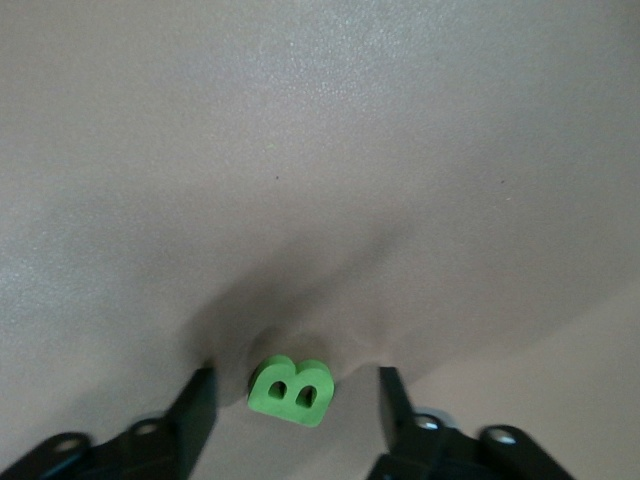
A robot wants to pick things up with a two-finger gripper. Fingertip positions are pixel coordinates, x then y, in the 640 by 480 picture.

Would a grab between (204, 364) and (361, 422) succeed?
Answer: Yes

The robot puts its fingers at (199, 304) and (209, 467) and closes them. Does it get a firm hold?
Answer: No

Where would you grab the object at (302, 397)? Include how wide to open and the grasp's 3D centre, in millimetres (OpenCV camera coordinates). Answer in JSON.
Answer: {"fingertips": [[271, 432], [313, 331]], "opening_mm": 47, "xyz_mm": [-12, 57, 155]}

